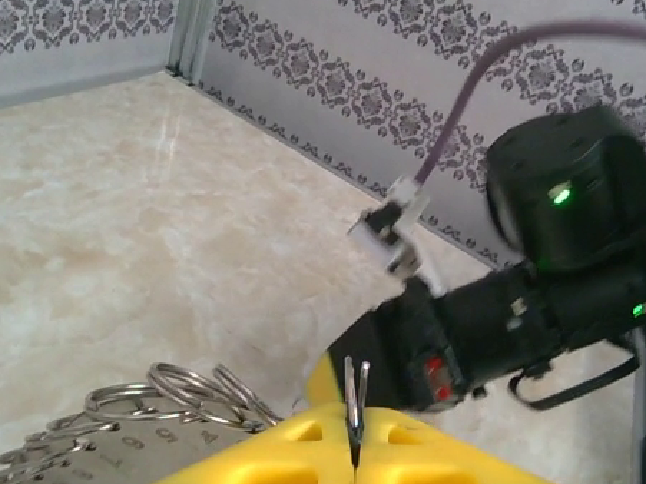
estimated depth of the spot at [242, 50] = 32.5 inches
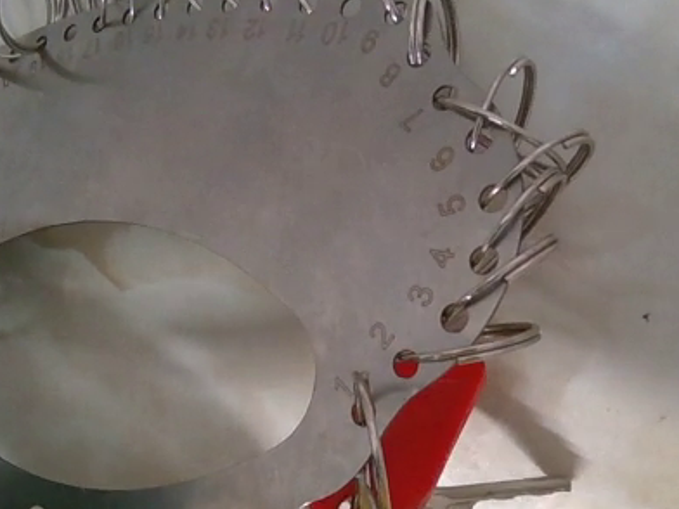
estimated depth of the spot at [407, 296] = 4.0 inches
